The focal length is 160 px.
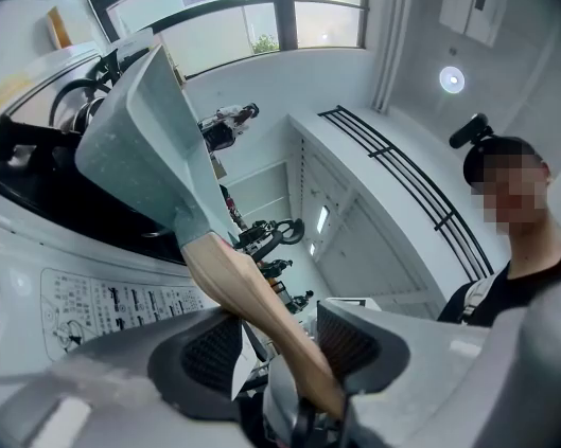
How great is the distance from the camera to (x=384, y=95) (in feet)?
9.460

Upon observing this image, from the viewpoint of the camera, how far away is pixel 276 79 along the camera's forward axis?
2273 millimetres

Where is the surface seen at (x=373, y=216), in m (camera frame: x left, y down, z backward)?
(-1.537, -0.115, -2.429)

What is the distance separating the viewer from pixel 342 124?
9.492 ft

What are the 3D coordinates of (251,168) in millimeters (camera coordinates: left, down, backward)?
(719, -1393, -3849)

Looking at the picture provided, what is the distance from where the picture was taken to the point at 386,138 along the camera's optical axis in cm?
266.5

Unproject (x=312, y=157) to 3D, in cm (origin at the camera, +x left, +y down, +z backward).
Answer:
(-74.7, -155.3, -350.9)

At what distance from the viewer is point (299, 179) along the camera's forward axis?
190.97 inches

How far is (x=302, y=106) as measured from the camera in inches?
114.02

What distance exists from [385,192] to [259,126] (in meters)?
2.658

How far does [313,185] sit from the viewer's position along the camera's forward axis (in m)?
4.172

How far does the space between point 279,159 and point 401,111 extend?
129.06 inches

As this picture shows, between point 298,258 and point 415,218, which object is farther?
point 298,258

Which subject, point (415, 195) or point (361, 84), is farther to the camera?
point (361, 84)

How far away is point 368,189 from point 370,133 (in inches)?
61.23

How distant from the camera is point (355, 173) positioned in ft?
7.259

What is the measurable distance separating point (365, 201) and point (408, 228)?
871mm

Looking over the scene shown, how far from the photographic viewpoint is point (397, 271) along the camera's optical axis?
2.346 meters

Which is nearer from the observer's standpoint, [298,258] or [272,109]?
[272,109]

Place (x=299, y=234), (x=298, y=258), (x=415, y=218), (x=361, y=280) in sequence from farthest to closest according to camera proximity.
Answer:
(x=298, y=258)
(x=361, y=280)
(x=415, y=218)
(x=299, y=234)

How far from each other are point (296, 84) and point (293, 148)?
1549 mm

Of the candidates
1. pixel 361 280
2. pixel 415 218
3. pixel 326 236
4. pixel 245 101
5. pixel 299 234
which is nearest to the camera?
pixel 299 234

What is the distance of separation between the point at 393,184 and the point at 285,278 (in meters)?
4.857
